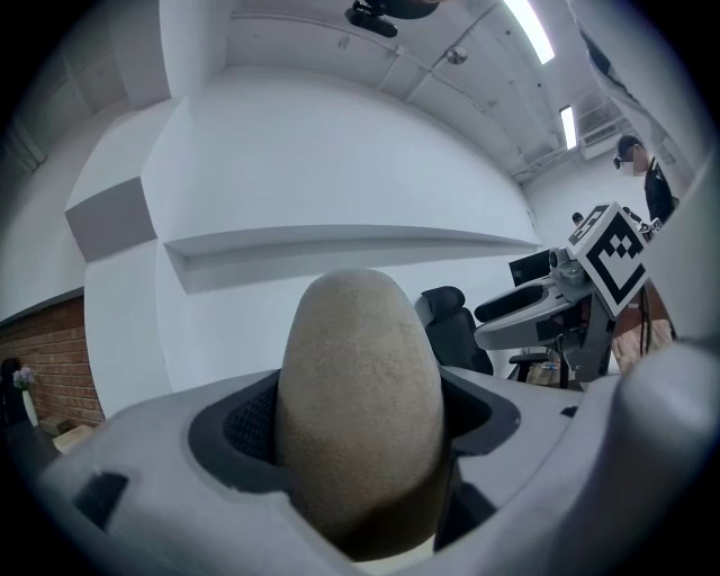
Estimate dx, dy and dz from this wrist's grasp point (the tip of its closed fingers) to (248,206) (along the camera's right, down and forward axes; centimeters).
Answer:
(-40.0, -33.0, 39.2)

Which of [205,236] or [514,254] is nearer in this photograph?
[205,236]

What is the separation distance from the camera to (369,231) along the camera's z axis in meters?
0.773

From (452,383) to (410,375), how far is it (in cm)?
2.0

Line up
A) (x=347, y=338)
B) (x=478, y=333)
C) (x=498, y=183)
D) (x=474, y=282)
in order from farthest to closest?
(x=498, y=183) → (x=474, y=282) → (x=478, y=333) → (x=347, y=338)

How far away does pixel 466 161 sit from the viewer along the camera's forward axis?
146.9 cm

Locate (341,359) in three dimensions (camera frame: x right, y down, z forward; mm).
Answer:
(-8, 30, 65)

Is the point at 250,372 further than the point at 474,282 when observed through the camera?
No

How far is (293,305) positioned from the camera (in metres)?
0.664

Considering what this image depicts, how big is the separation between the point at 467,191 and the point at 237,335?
6.082ft

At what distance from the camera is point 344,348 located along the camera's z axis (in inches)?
2.66

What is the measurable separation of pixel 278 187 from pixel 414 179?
2.596 feet

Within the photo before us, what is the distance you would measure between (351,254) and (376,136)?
0.824m

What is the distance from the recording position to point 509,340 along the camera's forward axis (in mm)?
119

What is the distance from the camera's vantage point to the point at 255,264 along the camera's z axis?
2.073 feet

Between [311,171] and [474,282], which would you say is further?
[474,282]

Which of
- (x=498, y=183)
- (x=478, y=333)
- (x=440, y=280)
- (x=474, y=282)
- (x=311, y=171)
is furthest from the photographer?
(x=498, y=183)

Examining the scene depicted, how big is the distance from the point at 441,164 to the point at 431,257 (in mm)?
839

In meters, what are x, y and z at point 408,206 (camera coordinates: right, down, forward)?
(0.257, -0.416, 0.831)

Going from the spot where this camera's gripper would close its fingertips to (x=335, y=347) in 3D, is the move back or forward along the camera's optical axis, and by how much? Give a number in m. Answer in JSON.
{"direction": "back", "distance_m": 0.042}

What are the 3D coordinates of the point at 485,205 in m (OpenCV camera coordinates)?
(1.221, -0.781, 1.349)

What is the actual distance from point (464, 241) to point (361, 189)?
104.7 centimetres

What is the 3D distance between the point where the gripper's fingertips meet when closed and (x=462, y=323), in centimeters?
102.6

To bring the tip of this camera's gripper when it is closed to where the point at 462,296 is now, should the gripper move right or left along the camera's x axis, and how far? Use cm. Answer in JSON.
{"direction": "right", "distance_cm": 62.8}

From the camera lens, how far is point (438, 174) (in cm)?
107.5

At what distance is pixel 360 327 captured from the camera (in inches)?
2.87

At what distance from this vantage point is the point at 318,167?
25.79 inches
